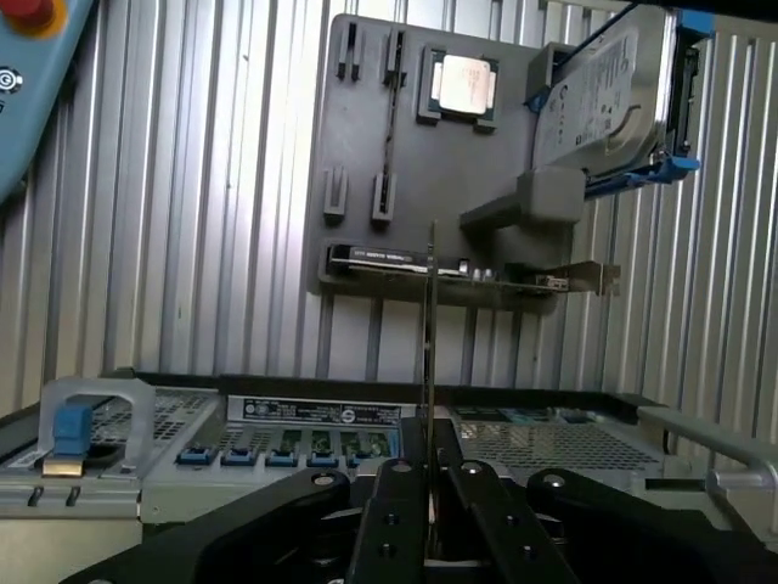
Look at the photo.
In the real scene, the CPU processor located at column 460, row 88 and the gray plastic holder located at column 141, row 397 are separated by 30 cm, point to point.
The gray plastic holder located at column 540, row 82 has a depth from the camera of 36 cm.
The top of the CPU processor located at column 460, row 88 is 3 cm above the table.
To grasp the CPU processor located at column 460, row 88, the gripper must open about 6 cm.
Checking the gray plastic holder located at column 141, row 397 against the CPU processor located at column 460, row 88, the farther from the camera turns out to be the CPU processor.
